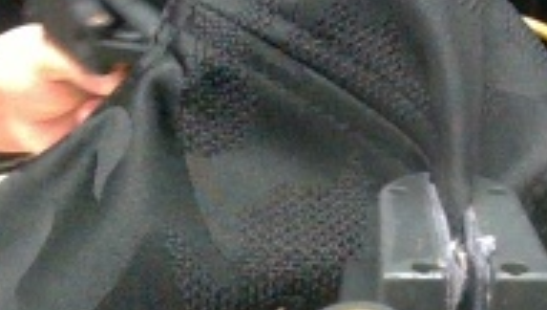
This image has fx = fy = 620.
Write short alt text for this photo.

A close-up of dark, patterned fabric beside a gripper, with part of a hand at the left.

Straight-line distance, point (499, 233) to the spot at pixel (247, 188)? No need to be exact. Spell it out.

five centimetres

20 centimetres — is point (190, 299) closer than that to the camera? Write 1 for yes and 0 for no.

1

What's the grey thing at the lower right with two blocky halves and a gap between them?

Gripper jaws

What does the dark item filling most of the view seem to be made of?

It seems to be made of fabric, with some textured, mesh-like patches.

